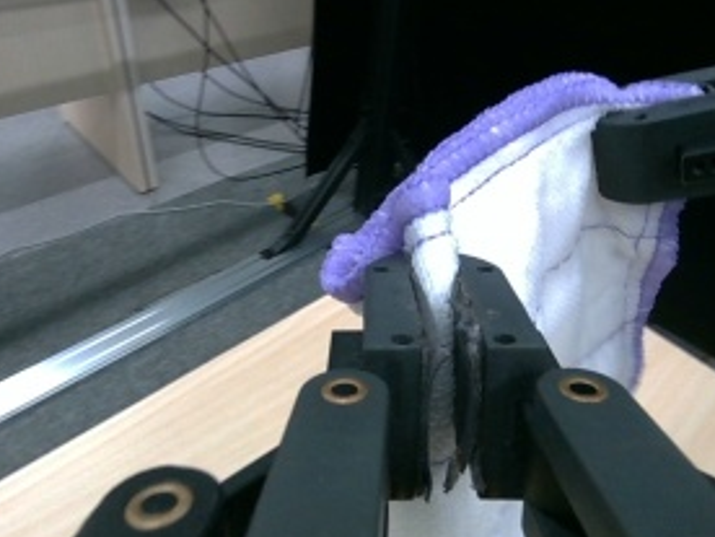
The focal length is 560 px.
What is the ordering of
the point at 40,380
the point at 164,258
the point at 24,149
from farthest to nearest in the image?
the point at 24,149 → the point at 164,258 → the point at 40,380

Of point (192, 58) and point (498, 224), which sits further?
point (192, 58)

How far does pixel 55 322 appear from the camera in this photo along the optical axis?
125.2 centimetres

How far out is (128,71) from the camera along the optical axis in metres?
1.381

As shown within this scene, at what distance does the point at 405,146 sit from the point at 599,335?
53.26 inches

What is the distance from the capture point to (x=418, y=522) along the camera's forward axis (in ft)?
0.283

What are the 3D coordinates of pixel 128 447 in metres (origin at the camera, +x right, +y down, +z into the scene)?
(-0.161, 0.126, 0.403)

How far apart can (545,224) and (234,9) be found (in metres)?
1.560

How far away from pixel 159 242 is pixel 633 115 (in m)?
1.462

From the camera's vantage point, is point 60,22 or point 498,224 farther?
point 60,22

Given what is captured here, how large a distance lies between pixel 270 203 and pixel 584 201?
154.3 cm

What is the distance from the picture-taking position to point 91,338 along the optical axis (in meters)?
1.222

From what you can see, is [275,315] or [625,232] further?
[275,315]

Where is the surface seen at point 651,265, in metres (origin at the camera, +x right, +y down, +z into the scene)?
(0.076, -0.001, 0.141)

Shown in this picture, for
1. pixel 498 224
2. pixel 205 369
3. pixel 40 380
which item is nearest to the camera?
pixel 498 224

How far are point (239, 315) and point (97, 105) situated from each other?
76.0cm

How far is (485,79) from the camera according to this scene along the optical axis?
1207 millimetres

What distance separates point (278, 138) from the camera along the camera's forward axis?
189.8 centimetres

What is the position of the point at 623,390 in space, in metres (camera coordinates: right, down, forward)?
(0.032, 0.015, 0.067)

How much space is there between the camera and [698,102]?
12.1cm

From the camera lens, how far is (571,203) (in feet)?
0.405

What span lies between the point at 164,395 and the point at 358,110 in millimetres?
1134

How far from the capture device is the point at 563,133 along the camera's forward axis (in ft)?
0.387
